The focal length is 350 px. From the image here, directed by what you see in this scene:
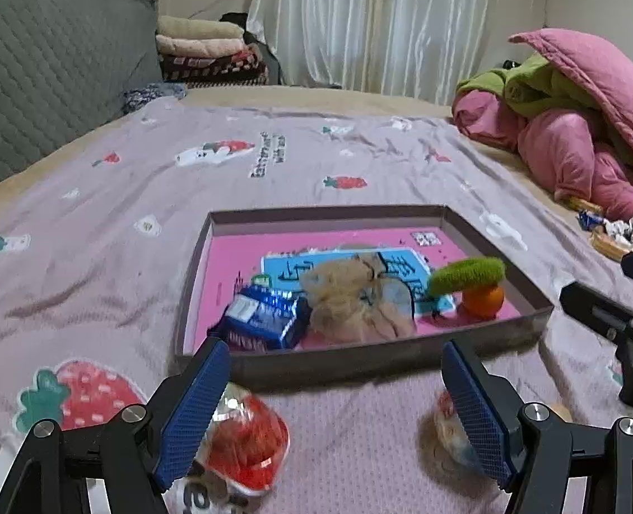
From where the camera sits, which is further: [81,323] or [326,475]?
[81,323]

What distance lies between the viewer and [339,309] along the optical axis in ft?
0.799

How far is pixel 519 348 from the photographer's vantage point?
255 millimetres

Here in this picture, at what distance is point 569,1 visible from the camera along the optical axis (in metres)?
1.798

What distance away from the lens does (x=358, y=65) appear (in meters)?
2.525

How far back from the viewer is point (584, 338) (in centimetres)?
26.0

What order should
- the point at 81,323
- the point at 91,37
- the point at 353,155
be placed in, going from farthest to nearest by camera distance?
the point at 91,37, the point at 353,155, the point at 81,323

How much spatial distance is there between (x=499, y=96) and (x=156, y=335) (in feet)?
3.636

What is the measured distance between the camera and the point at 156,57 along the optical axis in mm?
1449

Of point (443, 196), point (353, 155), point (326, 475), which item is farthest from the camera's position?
point (353, 155)

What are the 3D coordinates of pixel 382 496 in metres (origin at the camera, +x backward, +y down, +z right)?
(-0.161, 0.138, 0.036)

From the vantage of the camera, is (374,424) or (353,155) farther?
(353,155)

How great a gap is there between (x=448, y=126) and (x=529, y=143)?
0.304 m

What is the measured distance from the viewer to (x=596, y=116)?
0.587m

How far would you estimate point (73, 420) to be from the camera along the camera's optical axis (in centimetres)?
17.3

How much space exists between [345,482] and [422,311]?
0.545 feet

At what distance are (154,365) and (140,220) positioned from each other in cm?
22.5

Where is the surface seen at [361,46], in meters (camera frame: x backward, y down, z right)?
(-2.433, -1.714, 0.339)

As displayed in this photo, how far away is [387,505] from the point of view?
156 millimetres

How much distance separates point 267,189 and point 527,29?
3.486m

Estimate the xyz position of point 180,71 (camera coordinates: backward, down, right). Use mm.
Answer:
(-1625, -1025, -778)

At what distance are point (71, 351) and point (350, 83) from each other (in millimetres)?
2855

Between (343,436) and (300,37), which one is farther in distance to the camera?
(300,37)
